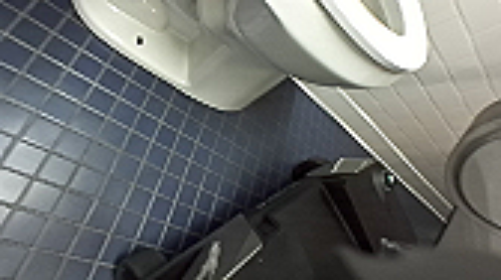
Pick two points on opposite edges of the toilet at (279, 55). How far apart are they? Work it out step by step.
Actual size ~ 60.5 cm
Edges: (126, 55), (424, 55)
Size in the image = 424 - 126 = 298 px
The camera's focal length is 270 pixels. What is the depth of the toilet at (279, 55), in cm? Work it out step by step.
Distance = focal length * actual size / size in the image = 270 * 60.5 / 298 = 54.8 cm
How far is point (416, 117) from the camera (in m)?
1.037
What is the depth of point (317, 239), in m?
0.539
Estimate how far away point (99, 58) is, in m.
0.580
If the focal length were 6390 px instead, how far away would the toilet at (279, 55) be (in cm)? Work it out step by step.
Distance = focal length * actual size / size in the image = 6390 * 60.5 / 298 = 1297.3 cm
